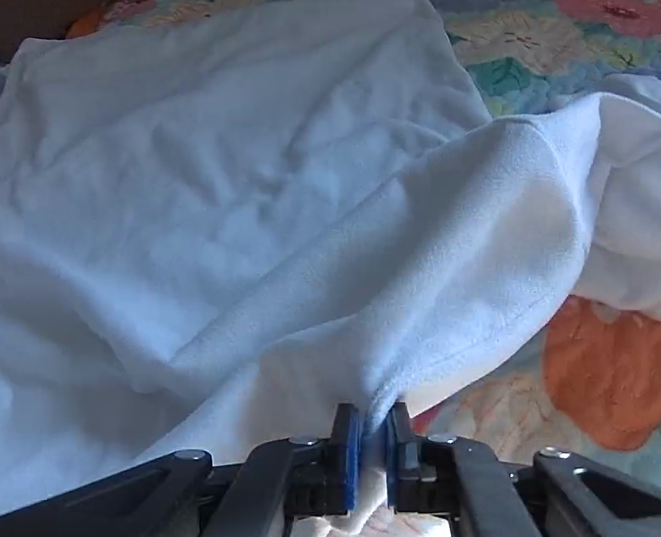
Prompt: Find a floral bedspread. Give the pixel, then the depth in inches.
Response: <641, 366>, 7.9 inches

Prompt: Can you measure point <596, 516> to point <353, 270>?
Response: About 5.6 inches, straight-line.

